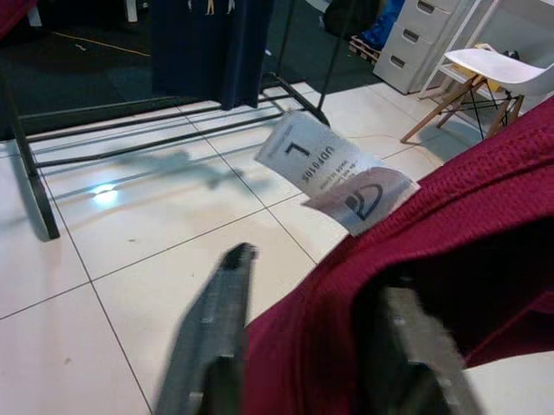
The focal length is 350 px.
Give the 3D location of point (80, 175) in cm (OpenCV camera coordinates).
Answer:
(-60.1, -8.9, 105.6)

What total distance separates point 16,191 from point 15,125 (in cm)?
18.9

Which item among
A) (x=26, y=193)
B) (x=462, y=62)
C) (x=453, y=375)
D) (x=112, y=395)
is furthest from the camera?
(x=462, y=62)

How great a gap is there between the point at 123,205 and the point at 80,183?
150 millimetres

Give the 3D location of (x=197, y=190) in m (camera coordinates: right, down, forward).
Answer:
(-0.267, -0.049, 1.138)

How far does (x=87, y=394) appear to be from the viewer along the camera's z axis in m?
0.71

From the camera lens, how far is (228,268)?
0.08m

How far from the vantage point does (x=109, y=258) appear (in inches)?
35.27

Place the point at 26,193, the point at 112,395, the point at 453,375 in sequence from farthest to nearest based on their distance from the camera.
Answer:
1. the point at 26,193
2. the point at 112,395
3. the point at 453,375

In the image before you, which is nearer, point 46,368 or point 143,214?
point 46,368

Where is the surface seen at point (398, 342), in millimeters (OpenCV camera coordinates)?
(22, 26, 66)

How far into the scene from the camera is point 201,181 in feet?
3.84

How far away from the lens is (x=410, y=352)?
6.4 centimetres

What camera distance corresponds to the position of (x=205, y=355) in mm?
64

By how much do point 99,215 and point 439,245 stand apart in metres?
1.05

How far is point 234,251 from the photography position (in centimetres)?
9.1

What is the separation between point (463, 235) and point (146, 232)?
0.99 m

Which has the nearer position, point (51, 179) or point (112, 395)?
point (112, 395)

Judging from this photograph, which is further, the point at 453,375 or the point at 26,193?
the point at 26,193

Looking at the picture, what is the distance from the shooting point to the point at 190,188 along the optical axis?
1.13m

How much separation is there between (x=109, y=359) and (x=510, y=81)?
153.6 cm

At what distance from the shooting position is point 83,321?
790mm
